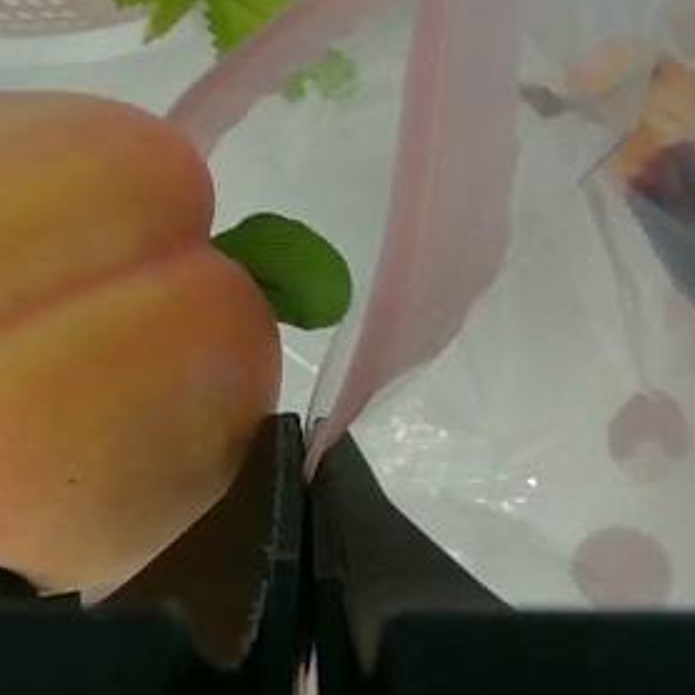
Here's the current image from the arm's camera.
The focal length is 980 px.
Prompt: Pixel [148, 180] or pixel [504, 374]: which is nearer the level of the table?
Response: pixel [504, 374]

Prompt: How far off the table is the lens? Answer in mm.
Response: approximately 331 mm

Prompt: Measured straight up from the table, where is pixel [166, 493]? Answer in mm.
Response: approximately 231 mm

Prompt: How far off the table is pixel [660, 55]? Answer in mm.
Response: approximately 0 mm

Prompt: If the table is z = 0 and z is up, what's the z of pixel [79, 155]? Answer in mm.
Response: approximately 232 mm

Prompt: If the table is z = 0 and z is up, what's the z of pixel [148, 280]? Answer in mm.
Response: approximately 228 mm

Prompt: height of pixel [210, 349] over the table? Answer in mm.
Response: approximately 223 mm

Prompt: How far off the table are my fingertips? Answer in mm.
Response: approximately 209 mm

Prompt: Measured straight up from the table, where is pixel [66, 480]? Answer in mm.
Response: approximately 244 mm

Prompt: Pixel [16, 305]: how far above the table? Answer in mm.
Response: approximately 245 mm

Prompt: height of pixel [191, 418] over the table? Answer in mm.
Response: approximately 227 mm

